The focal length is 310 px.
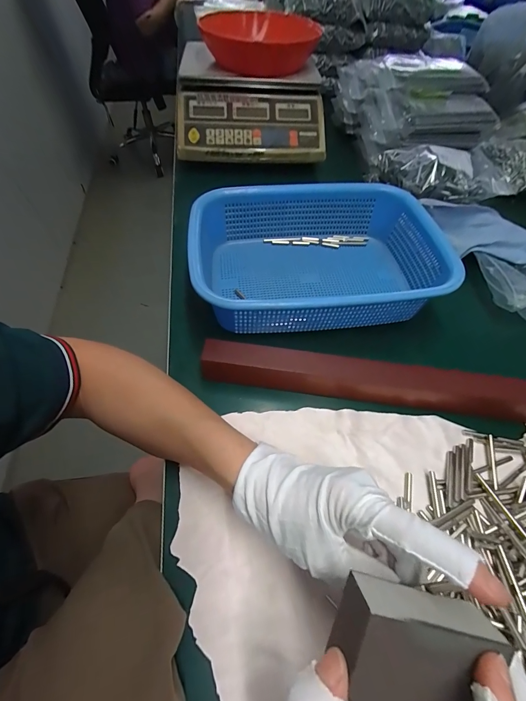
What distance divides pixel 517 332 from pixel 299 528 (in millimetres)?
384

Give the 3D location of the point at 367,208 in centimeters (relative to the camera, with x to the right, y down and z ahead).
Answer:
(14.7, -20.0, 43.2)

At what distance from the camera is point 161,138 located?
1906 mm

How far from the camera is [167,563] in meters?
0.228

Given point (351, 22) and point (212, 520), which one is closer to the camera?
point (212, 520)

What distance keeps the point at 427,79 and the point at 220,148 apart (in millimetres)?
364

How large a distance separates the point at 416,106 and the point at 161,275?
1306 millimetres

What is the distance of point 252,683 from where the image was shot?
0.635 ft

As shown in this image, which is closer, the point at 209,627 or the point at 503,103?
the point at 209,627

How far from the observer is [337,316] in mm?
333

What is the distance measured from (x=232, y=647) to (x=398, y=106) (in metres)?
0.738

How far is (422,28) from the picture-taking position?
703mm

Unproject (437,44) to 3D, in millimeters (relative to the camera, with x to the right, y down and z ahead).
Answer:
(399, -701, 700)

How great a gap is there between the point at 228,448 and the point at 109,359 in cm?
13.5

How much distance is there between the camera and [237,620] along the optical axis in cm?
21.2

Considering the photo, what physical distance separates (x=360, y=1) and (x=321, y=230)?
650mm

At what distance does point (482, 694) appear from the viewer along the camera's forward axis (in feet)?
0.392

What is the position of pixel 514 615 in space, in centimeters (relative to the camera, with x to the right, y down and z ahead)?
(16.4, 17.3, 19.9)

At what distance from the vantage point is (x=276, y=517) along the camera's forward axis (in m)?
0.189

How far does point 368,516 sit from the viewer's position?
0.525 feet

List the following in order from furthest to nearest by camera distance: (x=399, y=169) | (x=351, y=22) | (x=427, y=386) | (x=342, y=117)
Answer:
(x=351, y=22) → (x=342, y=117) → (x=399, y=169) → (x=427, y=386)

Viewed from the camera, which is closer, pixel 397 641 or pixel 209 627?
pixel 397 641

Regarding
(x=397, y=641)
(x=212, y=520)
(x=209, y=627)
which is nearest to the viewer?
(x=397, y=641)
